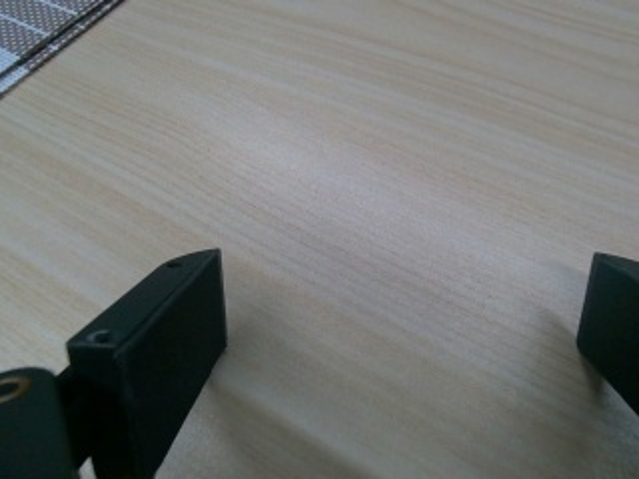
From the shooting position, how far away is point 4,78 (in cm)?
15.1

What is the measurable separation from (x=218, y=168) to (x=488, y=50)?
0.327 ft

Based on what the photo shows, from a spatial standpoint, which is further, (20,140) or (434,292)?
(20,140)

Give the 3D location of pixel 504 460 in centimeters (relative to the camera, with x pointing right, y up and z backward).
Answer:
(3.9, -4.6, -8.7)

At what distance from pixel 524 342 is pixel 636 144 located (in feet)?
0.25

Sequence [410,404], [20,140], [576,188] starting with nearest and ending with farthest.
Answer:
[410,404], [576,188], [20,140]

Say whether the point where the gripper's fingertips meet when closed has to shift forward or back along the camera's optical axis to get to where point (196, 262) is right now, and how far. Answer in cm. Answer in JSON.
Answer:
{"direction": "back", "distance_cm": 3.3}

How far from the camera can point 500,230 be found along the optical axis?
0.11 m

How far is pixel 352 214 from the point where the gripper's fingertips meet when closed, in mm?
18

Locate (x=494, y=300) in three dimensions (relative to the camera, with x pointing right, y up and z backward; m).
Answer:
(0.043, -0.015, -0.103)

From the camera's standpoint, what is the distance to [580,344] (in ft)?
0.31

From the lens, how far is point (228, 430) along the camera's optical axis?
95 millimetres

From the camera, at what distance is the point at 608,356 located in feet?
0.25

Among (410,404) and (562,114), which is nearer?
(410,404)

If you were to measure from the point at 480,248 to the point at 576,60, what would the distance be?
84 mm

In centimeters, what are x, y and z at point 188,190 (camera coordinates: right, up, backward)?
(-3.6, 1.4, -12.5)

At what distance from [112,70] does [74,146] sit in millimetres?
33

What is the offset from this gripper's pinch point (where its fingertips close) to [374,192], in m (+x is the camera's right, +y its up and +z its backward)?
(-0.004, 0.020, -0.010)

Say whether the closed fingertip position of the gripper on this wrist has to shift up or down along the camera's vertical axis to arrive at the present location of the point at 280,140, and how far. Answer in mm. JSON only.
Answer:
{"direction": "up", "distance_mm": 36}

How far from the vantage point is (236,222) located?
0.12m

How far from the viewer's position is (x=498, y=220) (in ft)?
0.37

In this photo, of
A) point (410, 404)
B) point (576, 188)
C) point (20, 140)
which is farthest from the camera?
point (20, 140)

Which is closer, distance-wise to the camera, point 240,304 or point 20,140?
point 240,304

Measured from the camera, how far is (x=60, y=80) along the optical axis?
0.15 meters

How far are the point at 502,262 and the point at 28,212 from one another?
0.420 ft

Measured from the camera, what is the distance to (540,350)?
97 mm

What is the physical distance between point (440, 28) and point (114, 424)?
15.3 centimetres
